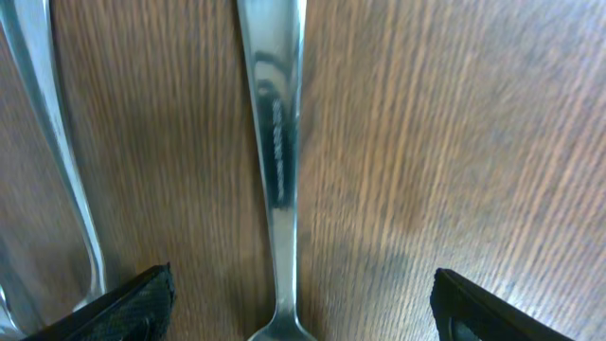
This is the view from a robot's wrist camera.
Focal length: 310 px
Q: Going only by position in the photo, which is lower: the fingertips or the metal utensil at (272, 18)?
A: the fingertips
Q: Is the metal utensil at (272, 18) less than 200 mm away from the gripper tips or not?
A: yes
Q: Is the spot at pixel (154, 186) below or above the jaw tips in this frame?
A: above
